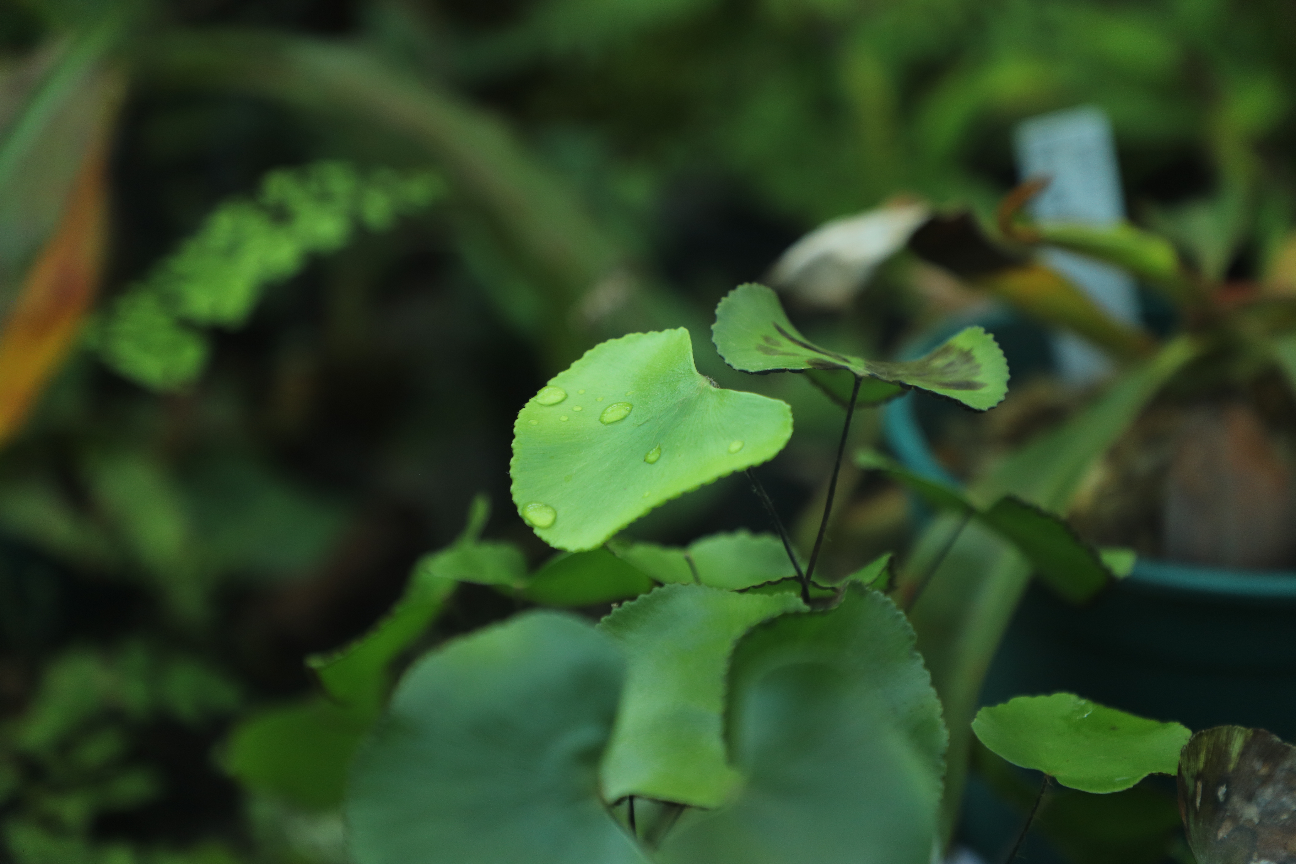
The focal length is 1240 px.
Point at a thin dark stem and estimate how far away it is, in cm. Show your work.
Location: (835, 479)
Opposite edges: (809, 581), (858, 376)
Span in pixels = √((858 − 809)² + (581 − 376)²) = 211 px
Real span ≈ 3.3 cm
Distance = focal length × real span ÷ span in pixels = 1240 × 3.3 ÷ 211 = 19.4 cm
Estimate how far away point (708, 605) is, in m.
0.182
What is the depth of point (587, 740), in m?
0.167
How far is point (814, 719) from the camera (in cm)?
15.8
